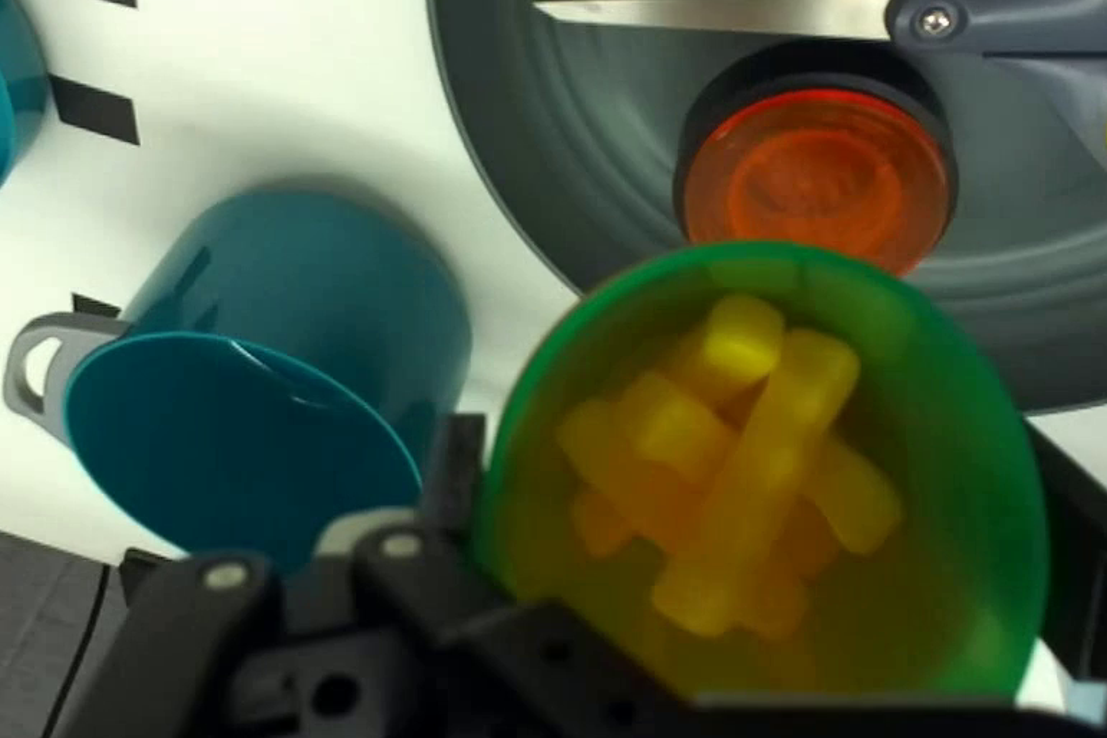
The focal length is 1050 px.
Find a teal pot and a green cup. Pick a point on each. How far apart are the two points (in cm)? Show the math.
Teal pot: pixel (361, 263), depth ~ 31.7 cm
Green cup: pixel (955, 480), depth ~ 15.6 cm
Difference across the image ~ 12.0 cm
Depth difference = 31.7 - 15.6 = 16.1 cm
Distance = sqrt(difference across the image**2 + depth difference**2) = sqrt(12.0**2 + 16.1**2) = 20.1 cm
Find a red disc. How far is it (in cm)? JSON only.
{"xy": [817, 178], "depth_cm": 27.3}
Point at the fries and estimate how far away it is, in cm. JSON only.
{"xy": [747, 464], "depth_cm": 16.4}
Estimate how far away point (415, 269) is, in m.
0.33
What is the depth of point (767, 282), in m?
0.15
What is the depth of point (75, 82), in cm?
33.4
